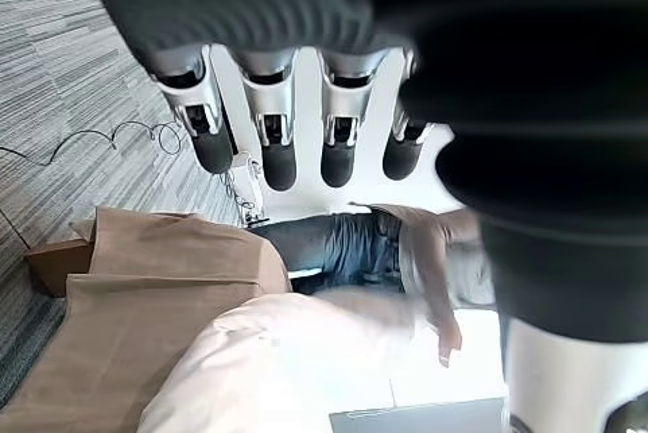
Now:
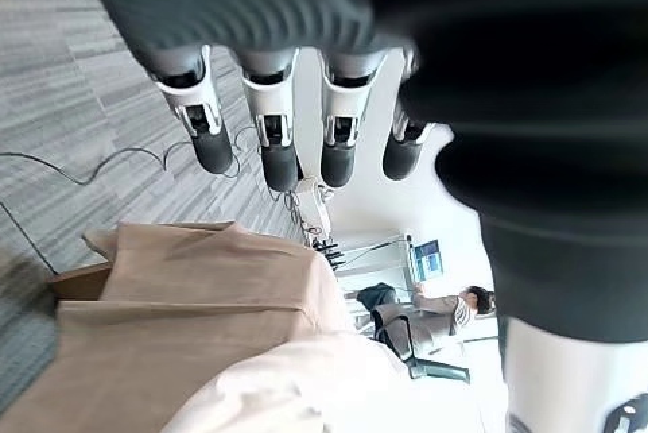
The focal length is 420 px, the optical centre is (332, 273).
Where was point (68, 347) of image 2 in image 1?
[78, 309]
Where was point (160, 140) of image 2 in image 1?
[108, 119]
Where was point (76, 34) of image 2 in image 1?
[32, 17]
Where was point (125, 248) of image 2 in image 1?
[104, 230]
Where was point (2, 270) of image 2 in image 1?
out of view
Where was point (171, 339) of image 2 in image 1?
[165, 301]
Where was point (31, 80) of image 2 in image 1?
out of view
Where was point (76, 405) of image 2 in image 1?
[101, 348]
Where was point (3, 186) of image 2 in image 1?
out of view
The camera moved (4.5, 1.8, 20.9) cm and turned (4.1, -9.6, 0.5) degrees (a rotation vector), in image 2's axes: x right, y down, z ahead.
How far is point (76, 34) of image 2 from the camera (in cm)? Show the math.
In image 1: (32, 17)
Lens distortion: small
Without the rotation = (32, 17) rotated by (-4.1, 9.6, -0.5) degrees = (134, 80)
Shift in x = 134 - 76 = 58 px
Pixels from centre = 134 - 332 = -198 px
Depth = (focal length * move right - pixels from centre * move ahead) / shift = (420 * 4.5 - (-198) * 20.9) / 58 = (1890 - (-4138.2)) / 58 = 6028.2 / 58 = 103.9 cm
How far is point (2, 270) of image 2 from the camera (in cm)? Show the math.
In image 1: out of view, so can't triangulate
Depth by eye: about 76.1 cm
